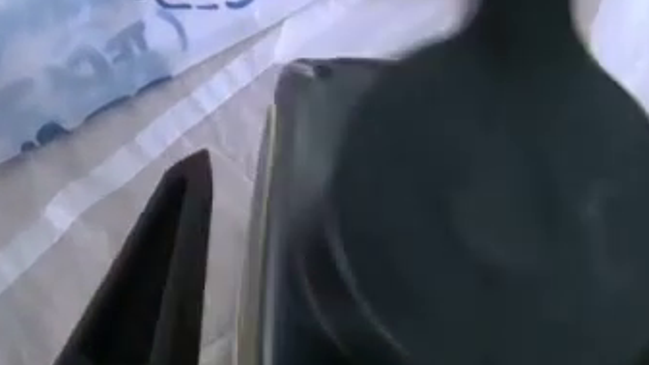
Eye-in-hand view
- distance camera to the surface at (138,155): 7.2 inches
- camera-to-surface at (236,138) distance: 7.6 inches
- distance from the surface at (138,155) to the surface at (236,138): 1.2 inches
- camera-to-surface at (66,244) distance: 6.7 inches
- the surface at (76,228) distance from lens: 6.8 inches
